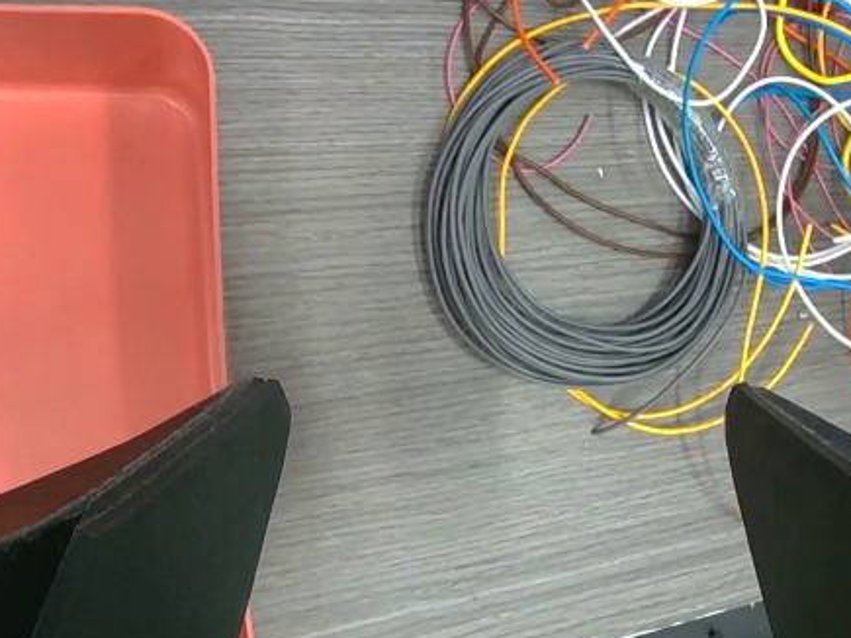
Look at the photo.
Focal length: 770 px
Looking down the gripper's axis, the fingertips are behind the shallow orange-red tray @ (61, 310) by 5.8 centimeters.
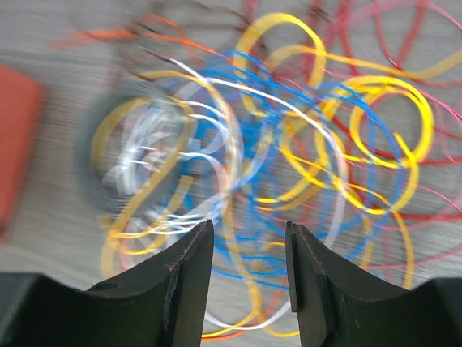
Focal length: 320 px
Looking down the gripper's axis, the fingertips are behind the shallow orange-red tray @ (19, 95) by 18.4 centimeters.
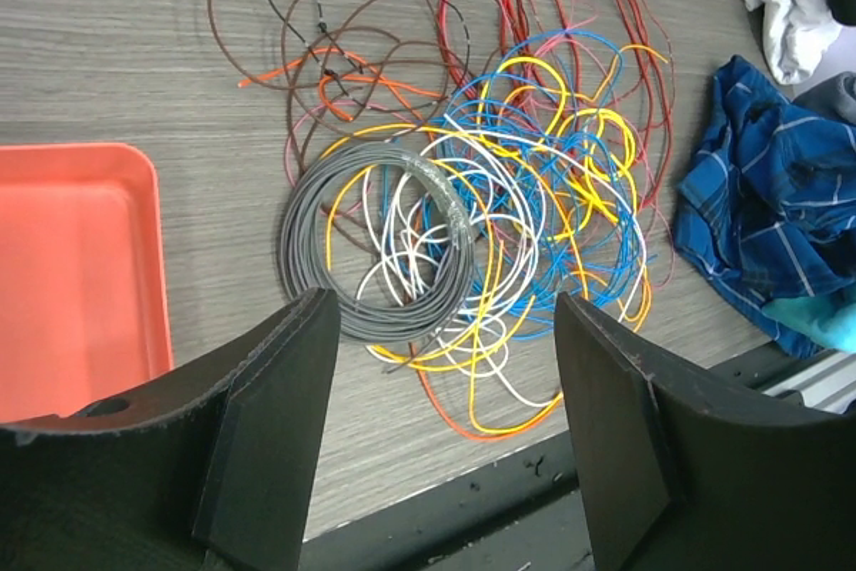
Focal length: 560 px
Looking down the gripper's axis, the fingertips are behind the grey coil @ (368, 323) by 8.6 centimeters.
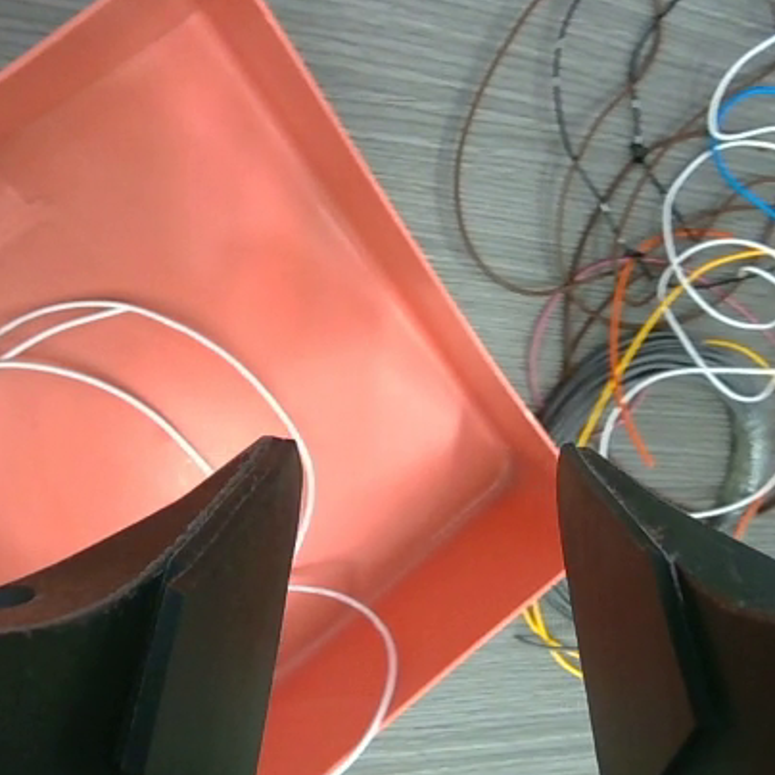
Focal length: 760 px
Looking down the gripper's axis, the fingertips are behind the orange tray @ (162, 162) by 11.0 centimeters.
